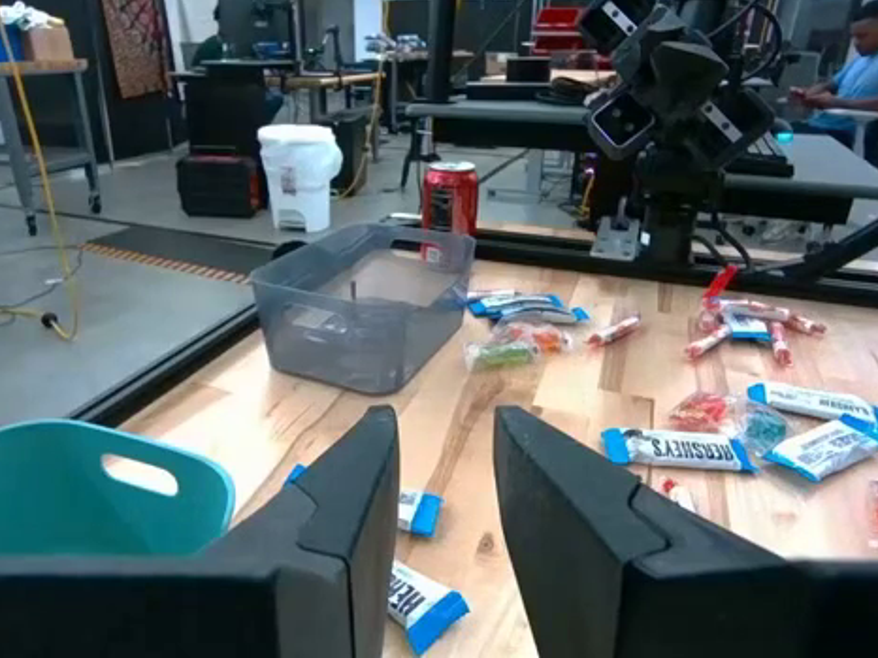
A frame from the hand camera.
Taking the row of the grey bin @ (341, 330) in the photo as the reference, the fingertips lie below it.
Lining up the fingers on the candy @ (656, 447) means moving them 16 cm right and 16 cm down.
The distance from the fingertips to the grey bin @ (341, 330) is 36 cm.
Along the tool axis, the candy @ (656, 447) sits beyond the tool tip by 25 cm.
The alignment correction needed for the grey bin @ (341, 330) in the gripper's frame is 5 cm left and 11 cm down.
